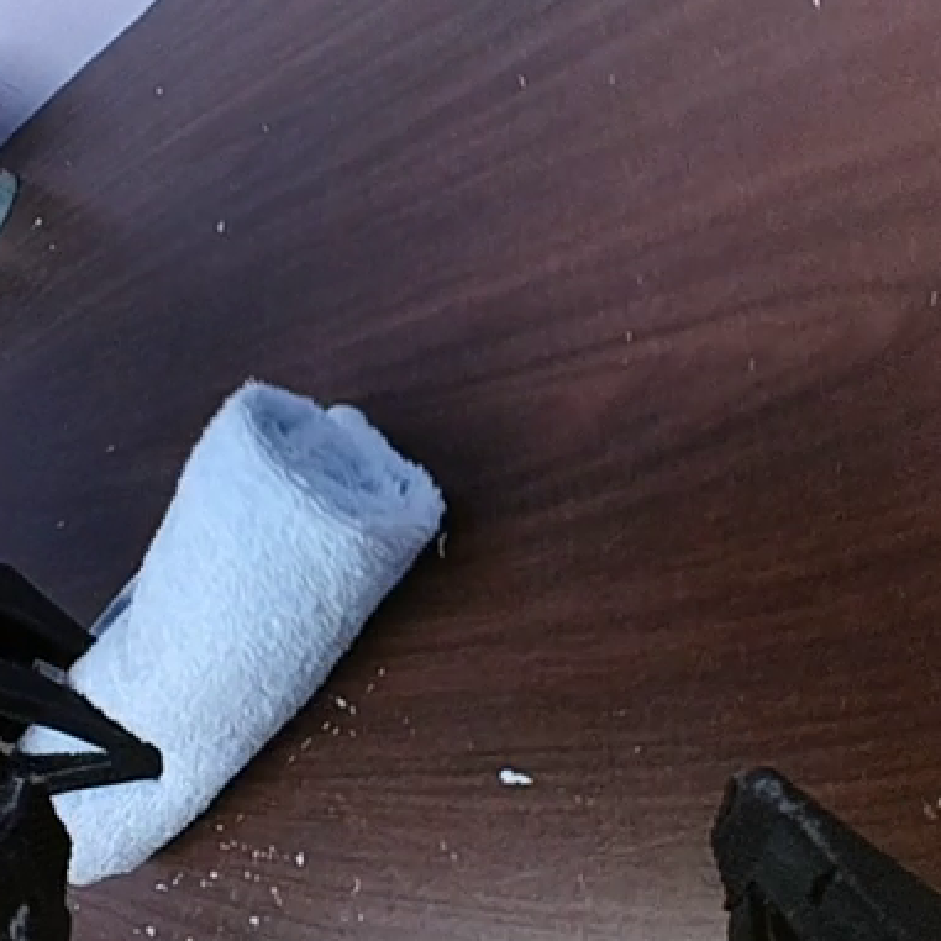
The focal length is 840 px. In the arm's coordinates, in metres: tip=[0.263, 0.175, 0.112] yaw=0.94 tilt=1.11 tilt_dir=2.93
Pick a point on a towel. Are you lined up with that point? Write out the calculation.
Towel: at (300, 514)
Where the gripper would land if lowered vertically: (683, 815)
Offset right in the picture ≈ -0.063 m
Offset up in the picture ≈ 0.074 m
Picture right, in the arm's axes = (cos(yaw), sin(yaw)) = (cos(0.94), sin(0.94)) = (0.590, 0.808)
Picture up, in the arm's axes = (-sin(yaw), cos(yaw)) = (-0.808, 0.590)
Move = offset right · picture right + offset up · picture up = -0.063 · (0.590, 0.808) + 0.074 · (-0.808, 0.590) = (-0.097, -0.007) m
New position = tip + move = (0.263, 0.175) + (-0.097, -0.007) = (0.166, 0.168) m
Length of the move = √((-0.097)² + (-0.007)²) = 0.097 m
Lined up (within 0.02 m)? 0.097 ≥ 0.02, so no
